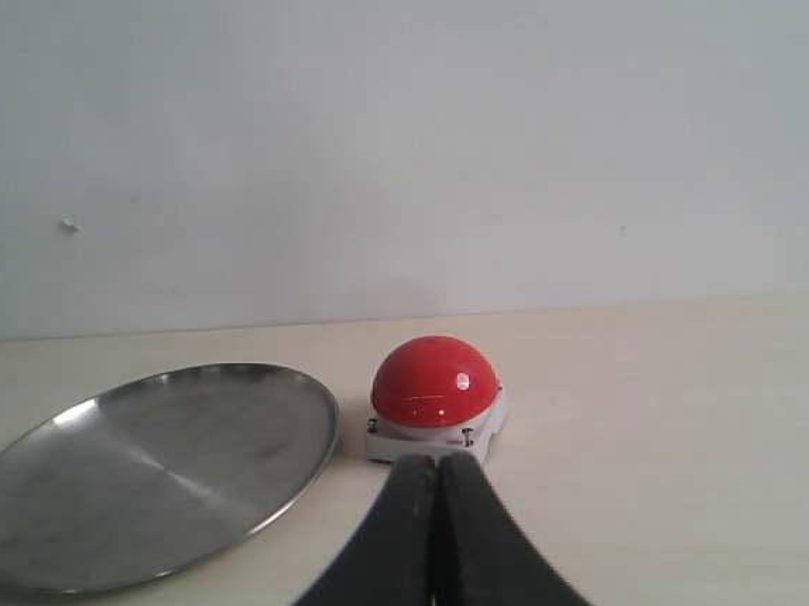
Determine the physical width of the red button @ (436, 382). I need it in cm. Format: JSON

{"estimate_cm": 8.7}

